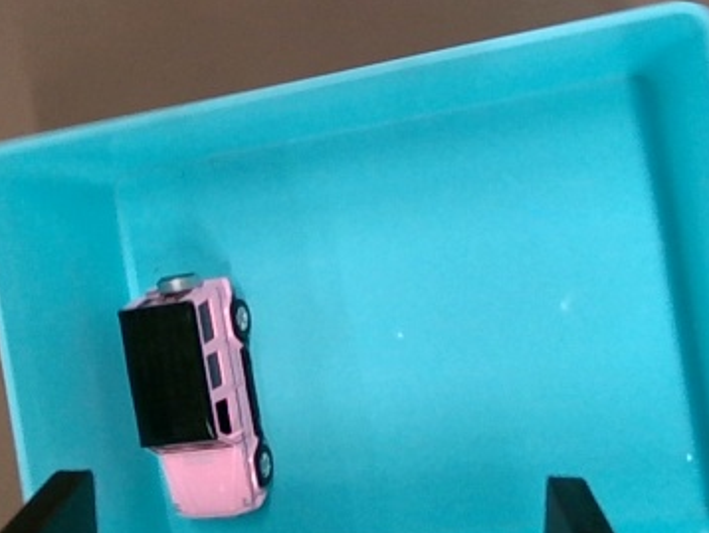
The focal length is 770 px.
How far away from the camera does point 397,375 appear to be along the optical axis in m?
0.406

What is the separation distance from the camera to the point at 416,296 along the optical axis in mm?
399

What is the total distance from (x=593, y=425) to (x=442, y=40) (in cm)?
20.8

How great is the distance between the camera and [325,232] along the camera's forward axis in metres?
0.408

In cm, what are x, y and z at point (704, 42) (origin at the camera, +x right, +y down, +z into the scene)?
(12.9, -8.2, 27.2)

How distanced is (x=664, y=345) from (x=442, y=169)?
0.139m

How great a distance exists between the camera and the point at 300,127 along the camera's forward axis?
38.5 cm

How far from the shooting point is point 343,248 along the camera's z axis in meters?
0.407

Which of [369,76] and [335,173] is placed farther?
[335,173]

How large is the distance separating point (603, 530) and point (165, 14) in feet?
1.224

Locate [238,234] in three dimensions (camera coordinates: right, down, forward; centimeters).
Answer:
(-6.3, -1.8, 42.0)

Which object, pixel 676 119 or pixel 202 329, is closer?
pixel 676 119

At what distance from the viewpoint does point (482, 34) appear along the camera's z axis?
0.381m

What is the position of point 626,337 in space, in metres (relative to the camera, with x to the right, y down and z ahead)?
(0.134, 0.035, 0.376)

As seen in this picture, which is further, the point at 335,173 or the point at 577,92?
the point at 335,173

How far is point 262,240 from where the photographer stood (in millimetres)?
417

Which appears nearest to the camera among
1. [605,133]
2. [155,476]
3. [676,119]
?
[676,119]

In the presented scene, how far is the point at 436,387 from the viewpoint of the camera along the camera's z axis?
40.1 centimetres

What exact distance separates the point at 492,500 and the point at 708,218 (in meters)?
0.177

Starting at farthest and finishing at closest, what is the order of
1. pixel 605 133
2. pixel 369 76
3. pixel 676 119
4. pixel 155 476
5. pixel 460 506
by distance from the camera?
1. pixel 155 476
2. pixel 460 506
3. pixel 605 133
4. pixel 676 119
5. pixel 369 76

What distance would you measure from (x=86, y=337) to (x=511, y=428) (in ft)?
0.728

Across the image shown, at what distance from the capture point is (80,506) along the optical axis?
0.490 feet
